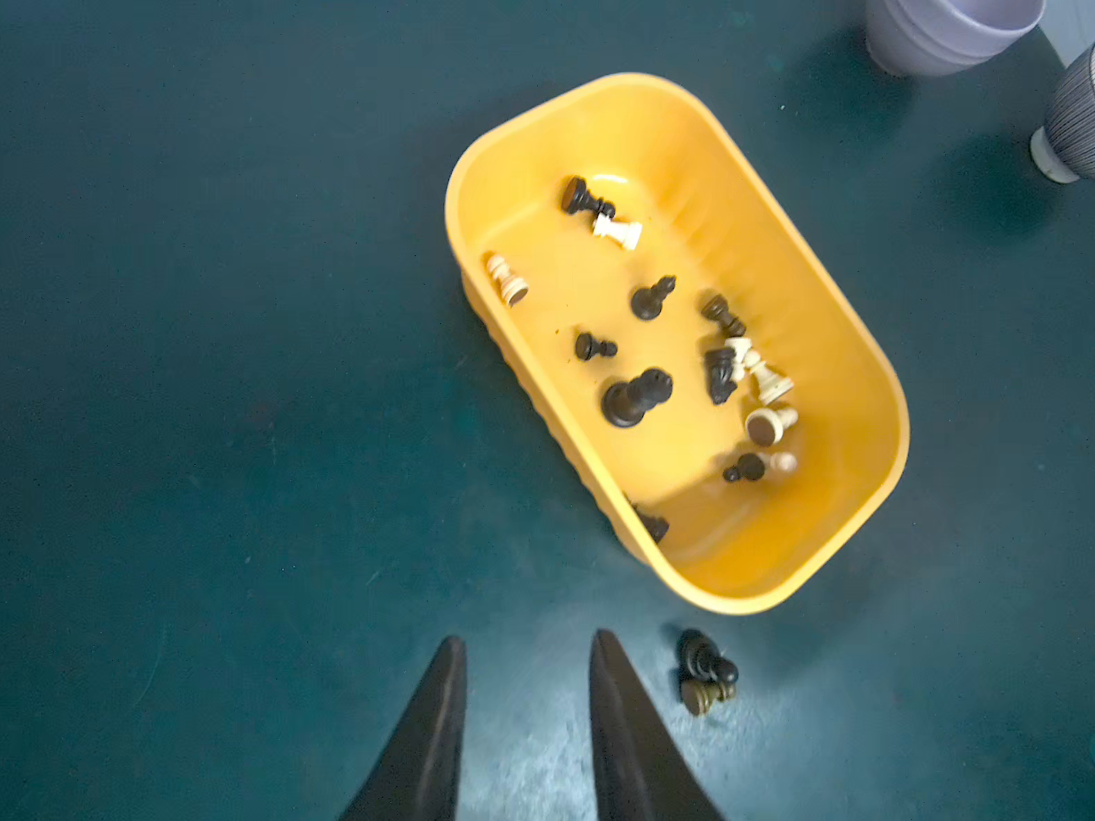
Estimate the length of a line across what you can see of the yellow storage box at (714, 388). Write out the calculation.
Actual size ≈ 24.3 cm
Edges: (534, 109), (825, 561)
Size in pixels = √((825 − 534)² + (561 − 109)²) = 538 px
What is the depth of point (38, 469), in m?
0.221
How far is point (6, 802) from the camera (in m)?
0.194
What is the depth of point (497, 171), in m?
0.244
